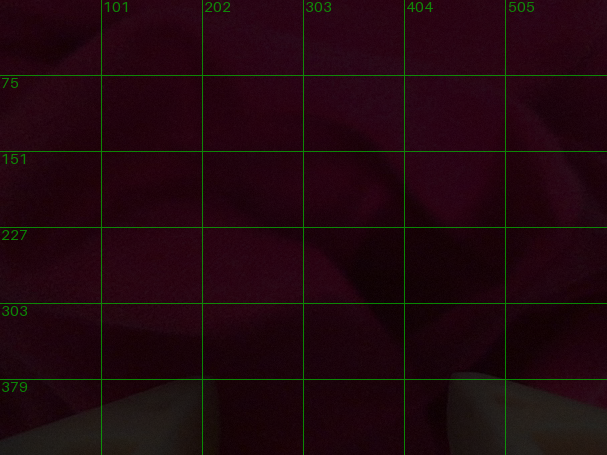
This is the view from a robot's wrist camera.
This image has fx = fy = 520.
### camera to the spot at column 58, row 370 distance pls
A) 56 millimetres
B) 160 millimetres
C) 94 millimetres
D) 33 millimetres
C

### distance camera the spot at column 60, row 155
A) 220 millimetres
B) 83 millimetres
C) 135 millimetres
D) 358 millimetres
B

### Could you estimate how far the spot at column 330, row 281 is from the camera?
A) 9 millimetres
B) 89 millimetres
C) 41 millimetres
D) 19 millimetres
B

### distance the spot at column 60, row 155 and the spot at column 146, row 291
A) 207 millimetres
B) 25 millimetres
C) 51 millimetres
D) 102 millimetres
B

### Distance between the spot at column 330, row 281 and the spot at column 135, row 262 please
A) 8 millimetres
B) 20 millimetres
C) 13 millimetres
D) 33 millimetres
D

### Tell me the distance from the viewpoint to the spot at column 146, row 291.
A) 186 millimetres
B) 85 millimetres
B

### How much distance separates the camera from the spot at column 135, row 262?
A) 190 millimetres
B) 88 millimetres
B

